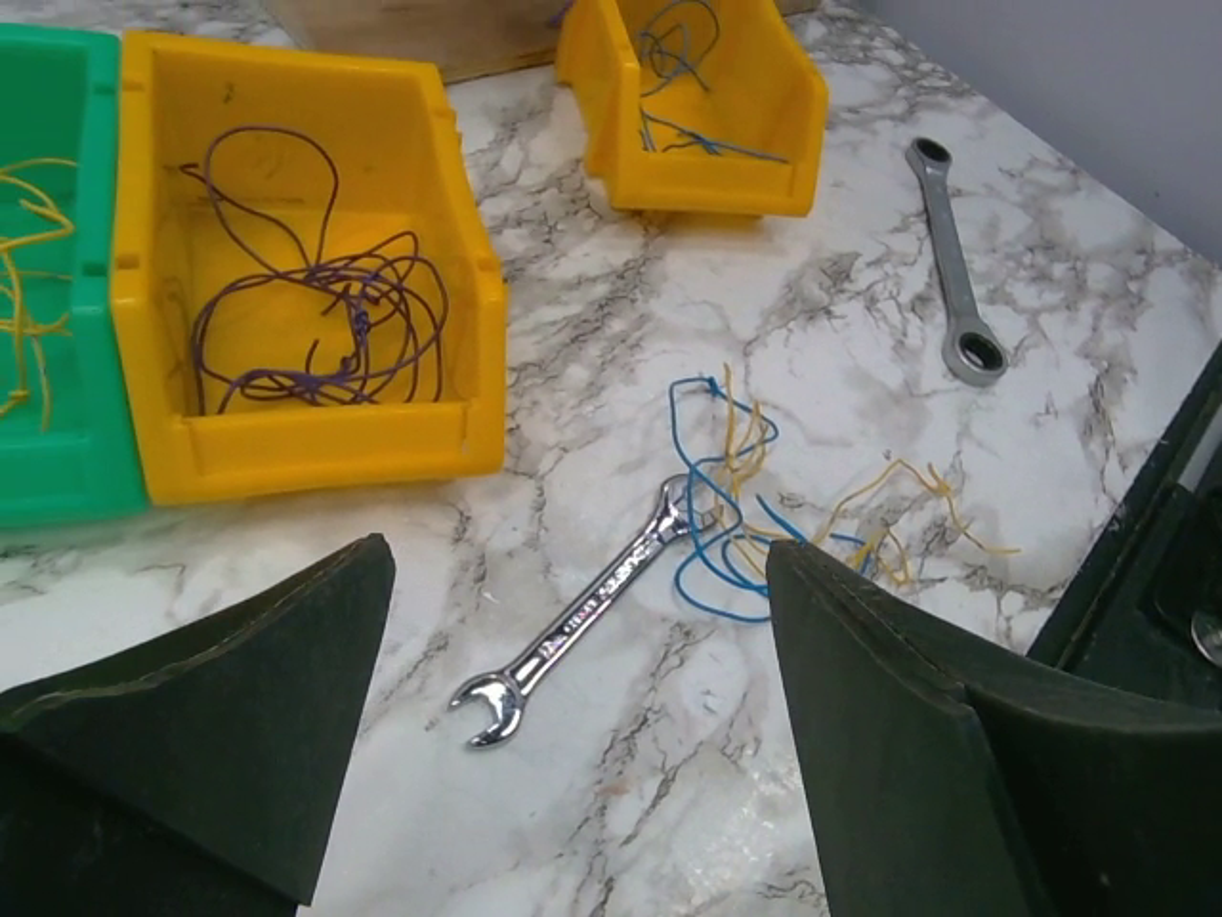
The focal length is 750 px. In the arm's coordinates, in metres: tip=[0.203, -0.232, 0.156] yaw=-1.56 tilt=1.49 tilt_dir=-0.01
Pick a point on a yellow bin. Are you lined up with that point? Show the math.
Yellow bin: pixel (379, 115)
Going straight down, the gripper lands at: (500, 743)
Error right in the picture ≈ -0.085 m
Error up in the picture ≈ 0.247 m
Picture right, in the arm's axes = (cos(yaw), sin(yaw)) = (cos(-1.56), sin(-1.56)) = (0.011, -1.000)
Picture up, in the arm's axes = (-sin(yaw), cos(yaw)) = (1.000, 0.011)
Move = error right * picture right + error up * picture up = -0.085 * (0.011, -1.000) + 0.247 * (1.000, 0.011) = (0.246, 0.088) m
Goal = tip + move = (0.203, -0.232) + (0.246, 0.088) = (0.449, -0.144) m
Distance to move = sqrt(0.246^2 + 0.088^2) = 0.261 m
Lined up (within 0.02 m)? 0.261 >= 0.02, so no
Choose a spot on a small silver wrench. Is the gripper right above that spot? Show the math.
Small silver wrench: pixel (974, 354)
Going straight down, the gripper lands at: (500, 743)
Error right in the picture ≈ 0.261 m
Error up in the picture ≈ 0.243 m
Picture right, in the arm's axes = (cos(yaw), sin(yaw)) = (cos(-1.56), sin(-1.56)) = (0.011, -1.000)
Picture up, in the arm's axes = (-sin(yaw), cos(yaw)) = (1.000, 0.011)
Move = error right * picture right + error up * picture up = 0.261 * (0.011, -1.000) + 0.243 * (1.000, 0.011) = (0.246, -0.258) m
Goal = tip + move = (0.203, -0.232) + (0.246, -0.258) = (0.449, -0.490) m
Distance to move = sqrt(0.246^2 + (-0.258)^2) = 0.356 m
Lined up (within 0.02 m)? 0.356 >= 0.02, so no
